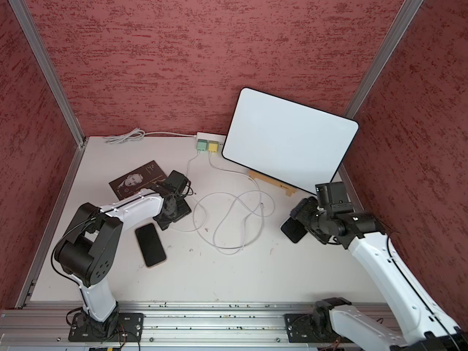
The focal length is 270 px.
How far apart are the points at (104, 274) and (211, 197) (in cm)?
58.0
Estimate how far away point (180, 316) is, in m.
0.782
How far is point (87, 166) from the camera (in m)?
1.136
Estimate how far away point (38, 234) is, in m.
0.956
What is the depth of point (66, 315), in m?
0.751
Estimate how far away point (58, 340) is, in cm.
72.8
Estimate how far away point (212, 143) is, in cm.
118.2
